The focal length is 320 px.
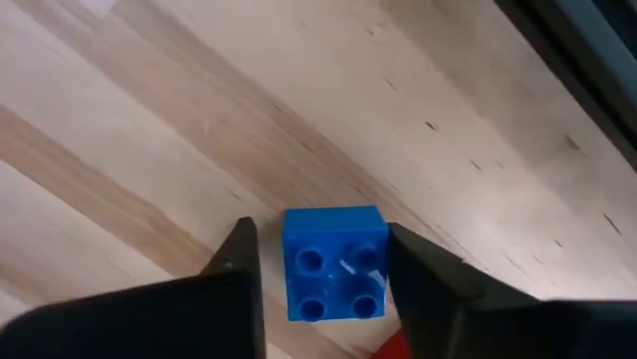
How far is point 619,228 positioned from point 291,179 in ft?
0.393

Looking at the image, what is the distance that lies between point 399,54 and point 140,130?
3.06 inches

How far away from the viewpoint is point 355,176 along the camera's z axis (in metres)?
0.102

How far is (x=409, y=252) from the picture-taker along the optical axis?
0.077 meters

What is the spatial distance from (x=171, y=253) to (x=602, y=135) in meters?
0.146

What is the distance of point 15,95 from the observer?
0.286ft

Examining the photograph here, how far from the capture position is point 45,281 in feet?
0.341

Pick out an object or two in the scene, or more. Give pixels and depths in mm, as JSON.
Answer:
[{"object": "blue block", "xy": [333, 261], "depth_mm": 90}, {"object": "black frame rail", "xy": [588, 60], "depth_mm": 94}]

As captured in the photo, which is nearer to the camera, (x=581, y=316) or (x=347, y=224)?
(x=581, y=316)

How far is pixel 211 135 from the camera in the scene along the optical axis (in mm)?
95

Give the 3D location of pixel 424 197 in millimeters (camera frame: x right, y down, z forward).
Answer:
(33, 6, 106)

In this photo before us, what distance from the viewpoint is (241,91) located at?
92 millimetres

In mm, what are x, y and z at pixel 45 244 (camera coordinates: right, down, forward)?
(-88, 20, 100)

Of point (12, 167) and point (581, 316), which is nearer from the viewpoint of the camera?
point (581, 316)

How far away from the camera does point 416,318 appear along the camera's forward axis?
0.252ft

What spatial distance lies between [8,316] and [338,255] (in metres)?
0.112

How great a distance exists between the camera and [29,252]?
100 mm
